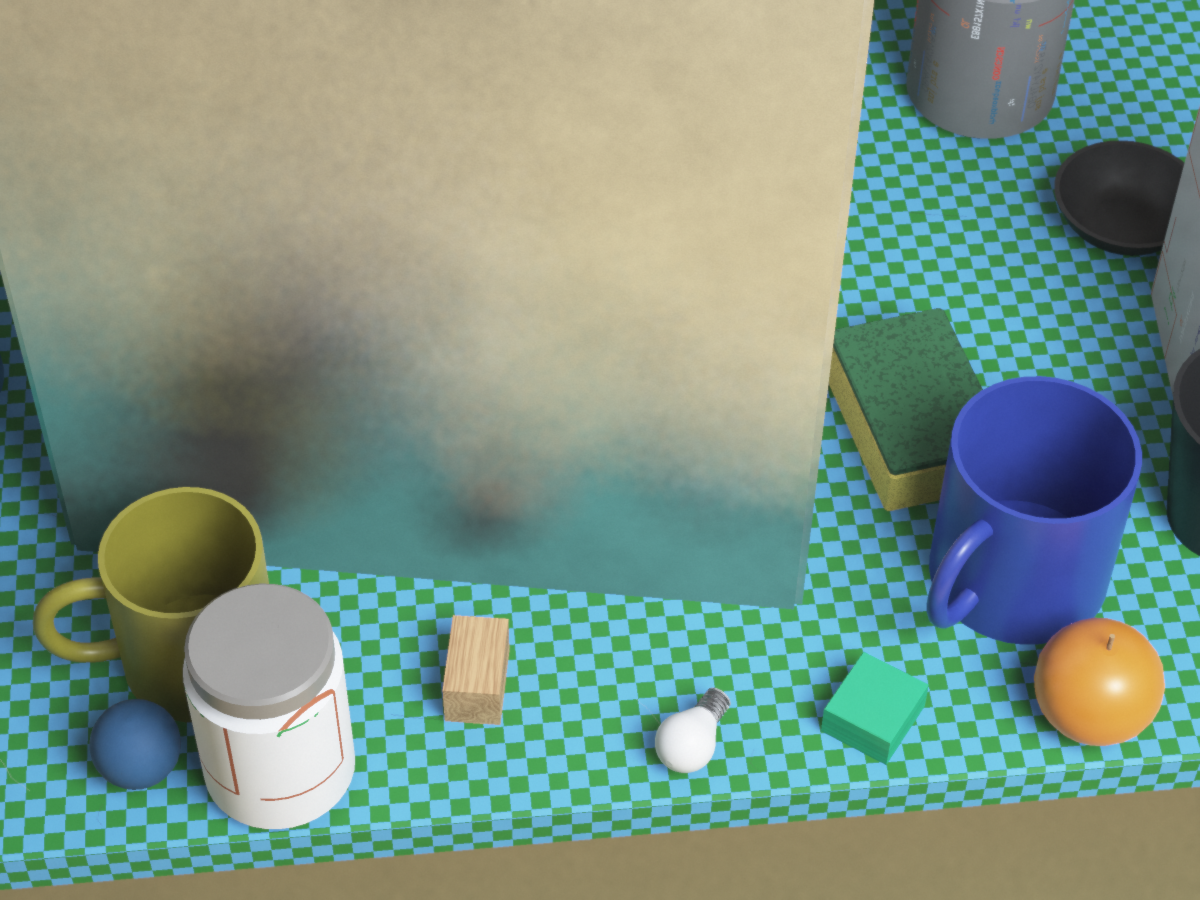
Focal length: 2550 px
the surface at (838, 362) distance from lens: 4 feet.
the ball @ (135, 744) z distance from camera: 4 feet.
the mug @ (163, 574) z distance from camera: 4 feet.
the block @ (874, 708) or the bowl @ (1119, 195) in front: The block.
estimated depth of the surface at (891, 326): 4 feet.
